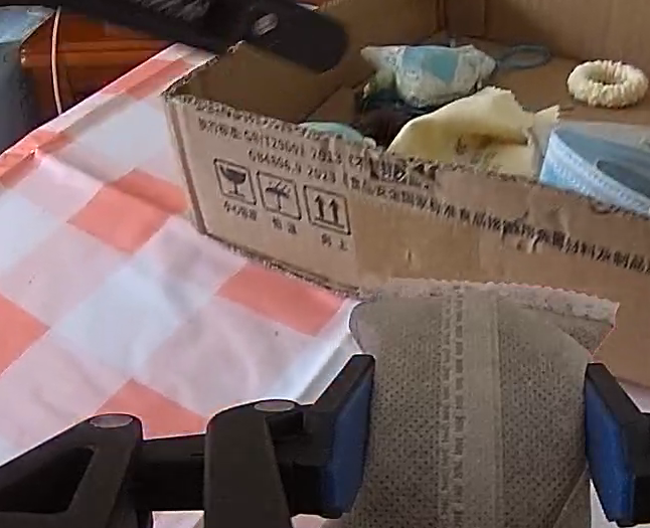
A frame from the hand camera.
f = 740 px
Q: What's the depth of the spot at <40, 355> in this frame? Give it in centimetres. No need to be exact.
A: 32 cm
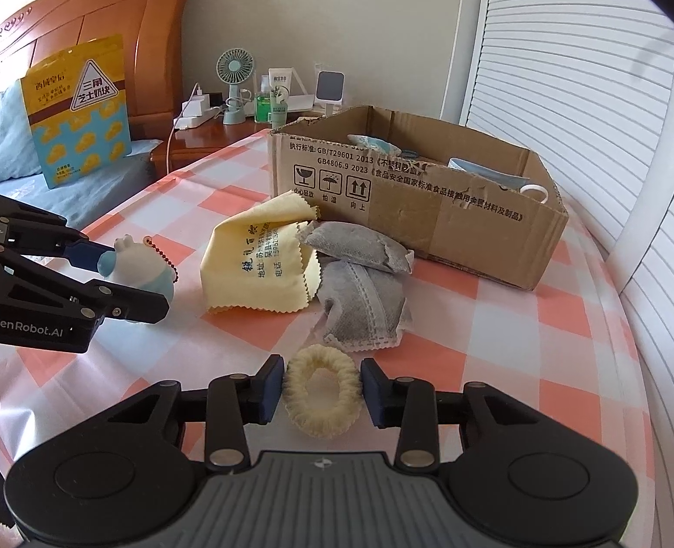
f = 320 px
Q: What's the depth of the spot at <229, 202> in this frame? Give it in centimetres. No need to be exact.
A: 32 cm
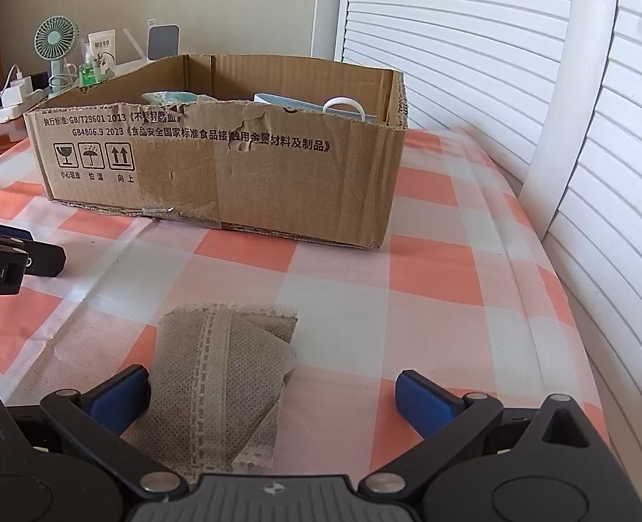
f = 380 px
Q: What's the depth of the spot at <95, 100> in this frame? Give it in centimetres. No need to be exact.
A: 27 cm
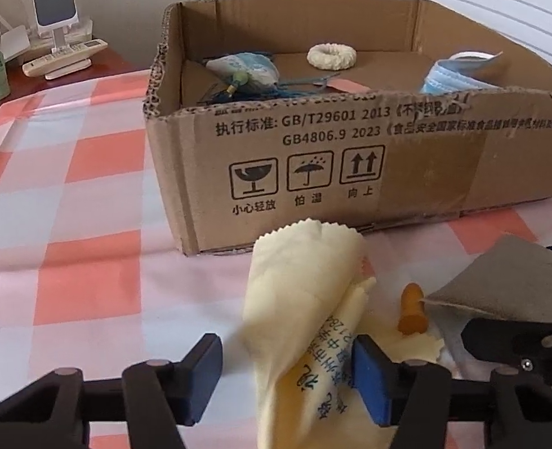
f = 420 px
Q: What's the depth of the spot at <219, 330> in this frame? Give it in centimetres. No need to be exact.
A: 17 cm
